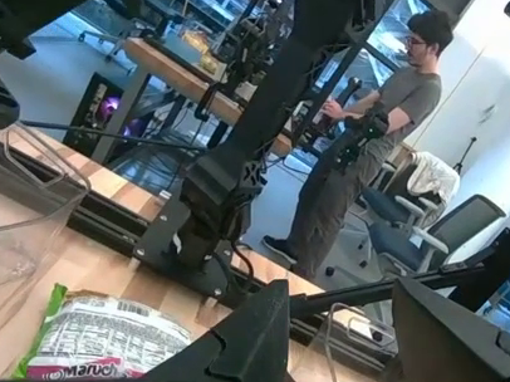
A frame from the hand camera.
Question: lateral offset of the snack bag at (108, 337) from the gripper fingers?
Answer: That's 18.3cm to the left.

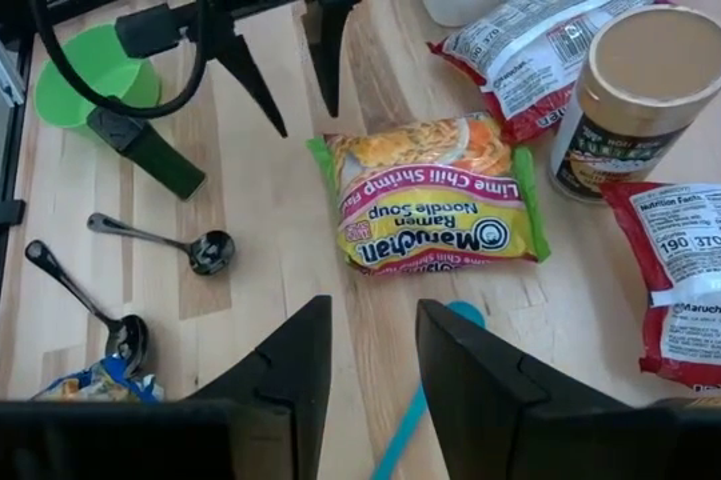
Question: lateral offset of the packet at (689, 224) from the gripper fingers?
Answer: That's 17.2cm to the right.

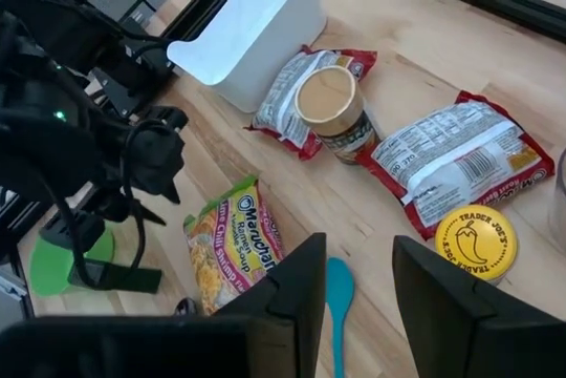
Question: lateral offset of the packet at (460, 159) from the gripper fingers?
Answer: That's 10.2cm to the right.

